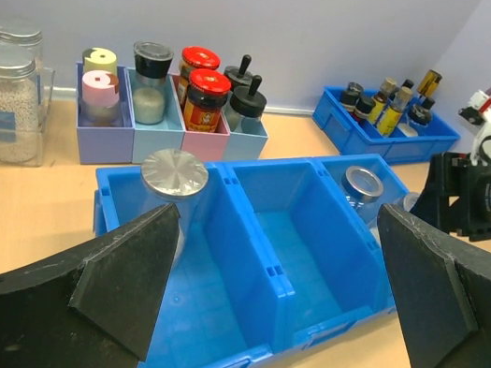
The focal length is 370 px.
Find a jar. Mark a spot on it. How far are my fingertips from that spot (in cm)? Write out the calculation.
Where the fingertips would meet: pixel (278, 211), depth ≈ 14.9 cm
Jar: pixel (208, 91), depth ≈ 55.2 cm
Forward = object depth - fingertip depth = 55.2 - 14.9 = 40.3 cm
Right of the fingertips ≈ -12.2 cm
Down from the fingertips ≈ -13.7 cm
Straight-line distance = √(forward² + right² + down²) = √(40.3² + (-12.2)² + (-13.7)²) = 44.3 cm
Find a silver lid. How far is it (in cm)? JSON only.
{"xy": [174, 174], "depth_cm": 37.5}
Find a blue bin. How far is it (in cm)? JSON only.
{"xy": [353, 138], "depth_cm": 77.4}
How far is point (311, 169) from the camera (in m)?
0.55
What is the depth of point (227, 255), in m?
0.46
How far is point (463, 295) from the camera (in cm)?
7.9
